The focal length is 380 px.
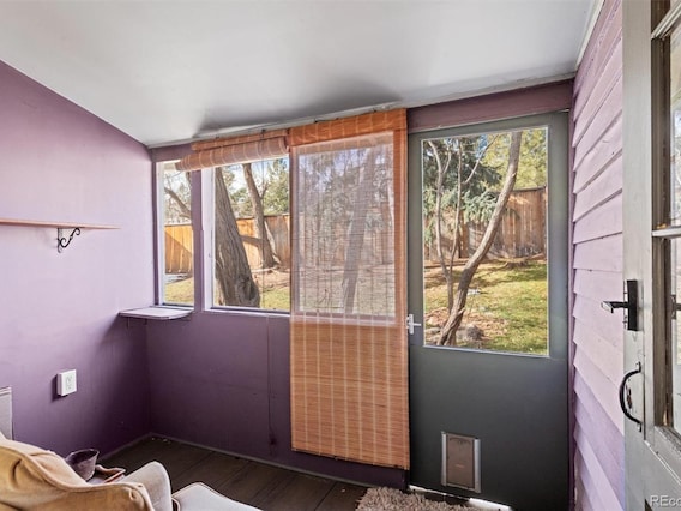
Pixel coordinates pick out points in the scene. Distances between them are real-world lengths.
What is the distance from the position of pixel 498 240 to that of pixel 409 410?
102cm

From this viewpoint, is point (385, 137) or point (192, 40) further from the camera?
point (385, 137)

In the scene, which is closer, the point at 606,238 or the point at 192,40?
the point at 606,238

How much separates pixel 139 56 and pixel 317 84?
82 centimetres

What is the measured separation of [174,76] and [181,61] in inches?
5.9

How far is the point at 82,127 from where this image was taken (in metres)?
2.37

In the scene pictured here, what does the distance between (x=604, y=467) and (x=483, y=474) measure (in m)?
0.87

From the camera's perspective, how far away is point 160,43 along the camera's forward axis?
166 centimetres

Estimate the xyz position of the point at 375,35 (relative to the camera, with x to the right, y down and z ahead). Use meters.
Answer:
(0.14, -0.87, 1.51)

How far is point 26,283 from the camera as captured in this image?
2.10m

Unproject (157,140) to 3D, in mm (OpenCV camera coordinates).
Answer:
(-1304, -816, 2724)

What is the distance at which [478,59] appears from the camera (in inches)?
62.8

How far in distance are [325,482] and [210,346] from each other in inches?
44.9

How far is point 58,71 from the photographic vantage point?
199cm

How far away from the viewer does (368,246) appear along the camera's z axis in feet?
6.78

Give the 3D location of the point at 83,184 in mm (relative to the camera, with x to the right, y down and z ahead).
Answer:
(-1604, -444, 2385)

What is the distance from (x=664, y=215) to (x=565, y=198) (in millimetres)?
1175

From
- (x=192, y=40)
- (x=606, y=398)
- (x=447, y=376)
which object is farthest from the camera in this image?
(x=447, y=376)

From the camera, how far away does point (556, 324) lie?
178cm

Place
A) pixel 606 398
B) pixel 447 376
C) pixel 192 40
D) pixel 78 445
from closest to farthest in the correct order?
pixel 606 398 → pixel 192 40 → pixel 447 376 → pixel 78 445

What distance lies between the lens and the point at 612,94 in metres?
1.06

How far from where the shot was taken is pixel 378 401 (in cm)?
207

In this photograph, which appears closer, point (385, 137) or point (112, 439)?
point (385, 137)
